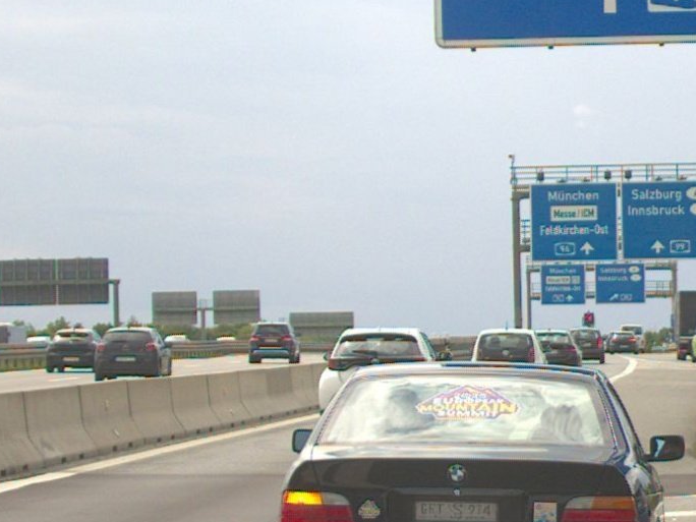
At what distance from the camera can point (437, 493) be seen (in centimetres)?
1394

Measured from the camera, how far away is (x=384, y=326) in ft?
168

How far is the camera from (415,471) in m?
14.0

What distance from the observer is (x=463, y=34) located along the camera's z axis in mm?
44290

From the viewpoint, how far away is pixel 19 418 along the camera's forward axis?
35.2 meters

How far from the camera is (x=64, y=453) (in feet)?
121
